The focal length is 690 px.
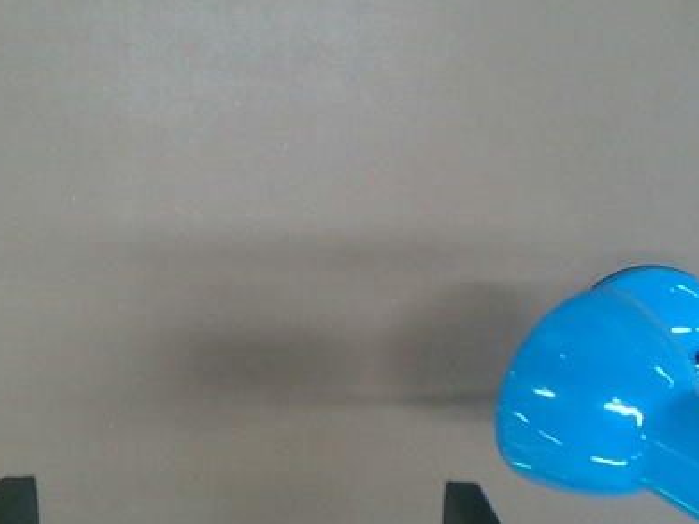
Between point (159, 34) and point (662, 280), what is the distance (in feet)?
1.461

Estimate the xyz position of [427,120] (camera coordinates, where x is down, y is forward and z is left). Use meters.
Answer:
(-0.111, 0.542, -0.060)

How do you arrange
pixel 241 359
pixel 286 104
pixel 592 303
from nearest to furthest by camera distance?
pixel 592 303, pixel 286 104, pixel 241 359

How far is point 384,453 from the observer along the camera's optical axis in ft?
1.952

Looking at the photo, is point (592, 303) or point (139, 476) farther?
point (139, 476)

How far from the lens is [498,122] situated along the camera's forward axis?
549mm

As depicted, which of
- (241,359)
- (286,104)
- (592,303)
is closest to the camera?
(592,303)

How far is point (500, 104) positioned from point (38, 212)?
0.371m

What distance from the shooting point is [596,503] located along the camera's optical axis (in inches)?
24.67

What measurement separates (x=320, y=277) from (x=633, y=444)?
281 mm

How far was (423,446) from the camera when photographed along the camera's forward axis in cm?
59.8

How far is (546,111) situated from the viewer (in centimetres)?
55.2

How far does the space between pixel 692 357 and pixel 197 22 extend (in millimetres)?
479

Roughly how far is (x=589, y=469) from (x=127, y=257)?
1.192ft

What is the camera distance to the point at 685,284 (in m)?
0.586

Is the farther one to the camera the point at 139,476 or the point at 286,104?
the point at 139,476

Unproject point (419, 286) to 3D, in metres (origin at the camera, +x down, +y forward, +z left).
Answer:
(0.019, 0.569, -0.056)

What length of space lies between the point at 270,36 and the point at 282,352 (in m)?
0.250

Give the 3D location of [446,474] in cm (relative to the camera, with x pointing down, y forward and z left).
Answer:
(18.3, 60.6, -8.3)

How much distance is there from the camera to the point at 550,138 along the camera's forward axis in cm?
55.6

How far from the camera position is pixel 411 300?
1.871 ft

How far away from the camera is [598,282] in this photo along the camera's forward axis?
585 mm
